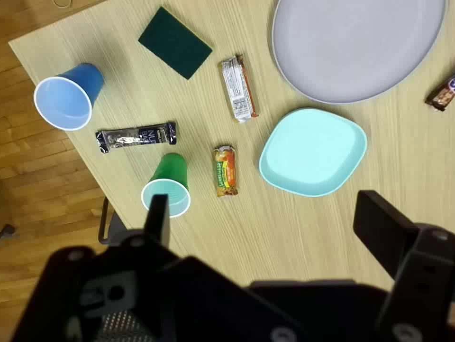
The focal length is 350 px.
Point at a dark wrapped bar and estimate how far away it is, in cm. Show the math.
Location: (136, 137)
Opposite edges: (97, 142), (176, 132)
Apparent size = sqrt((176 - 97)**2 + (142 - 132)**2) = 80 px
Real size ~ 16.5 cm
Distance from the camera = focal length * real size / apparent size = 350 * 16.5 / 80 = 72.2 cm
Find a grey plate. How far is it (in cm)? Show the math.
Location: (358, 47)
Opposite edges: (272, 52), (428, 52)
Apparent size = 428 - 272 = 156 px
Real size ~ 25.7 cm
Distance from the camera = focal length * real size / apparent size = 350 * 25.7 / 156 = 57.7 cm
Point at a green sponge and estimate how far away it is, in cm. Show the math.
Location: (175, 43)
Opposite edges: (149, 23), (201, 65)
Apparent size = sqrt((201 - 149)**2 + (65 - 23)**2) = 67 px
Real size ~ 11.1 cm
Distance from the camera = focal length * real size / apparent size = 350 * 11.1 / 67 = 58.0 cm
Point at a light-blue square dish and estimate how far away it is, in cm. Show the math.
Location: (312, 152)
Opposite edges: (270, 134), (353, 172)
Apparent size = sqrt((353 - 270)**2 + (172 - 134)**2) = 91 px
Real size ~ 18.3 cm
Distance from the camera = focal length * real size / apparent size = 350 * 18.3 / 91 = 70.4 cm
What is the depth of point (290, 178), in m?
0.740
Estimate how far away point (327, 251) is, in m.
0.859
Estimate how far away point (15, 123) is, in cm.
154.8
